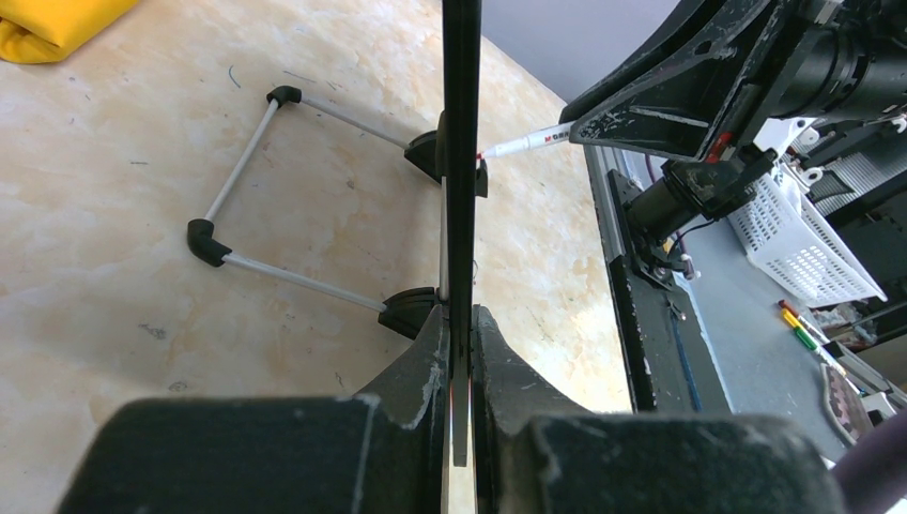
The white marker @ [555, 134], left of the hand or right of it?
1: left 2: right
2
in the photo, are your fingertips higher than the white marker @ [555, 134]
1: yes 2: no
2
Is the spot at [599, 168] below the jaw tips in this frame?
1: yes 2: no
2
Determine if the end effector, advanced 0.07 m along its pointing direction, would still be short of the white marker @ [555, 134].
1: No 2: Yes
2
